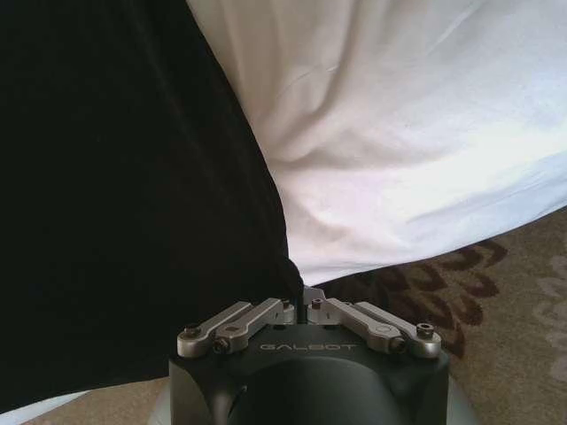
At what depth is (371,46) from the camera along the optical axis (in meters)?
0.202

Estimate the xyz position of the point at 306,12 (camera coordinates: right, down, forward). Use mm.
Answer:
(15, -119, 202)

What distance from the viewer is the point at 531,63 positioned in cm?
19.9

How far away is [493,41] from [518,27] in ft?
0.042

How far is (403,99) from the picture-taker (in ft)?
0.703

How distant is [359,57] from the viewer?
20.6 centimetres

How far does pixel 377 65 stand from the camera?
206 millimetres

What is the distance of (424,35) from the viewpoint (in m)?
0.195

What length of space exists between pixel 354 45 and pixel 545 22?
102mm

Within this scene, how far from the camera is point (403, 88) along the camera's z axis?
21.0 centimetres

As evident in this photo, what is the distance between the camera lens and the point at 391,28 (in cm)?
19.6

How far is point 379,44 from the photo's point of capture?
20.1cm

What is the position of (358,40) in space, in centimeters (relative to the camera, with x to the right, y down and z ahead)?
(4.6, -10.3, 20.2)

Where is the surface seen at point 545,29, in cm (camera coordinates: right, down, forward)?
(14.6, -10.2, 19.0)
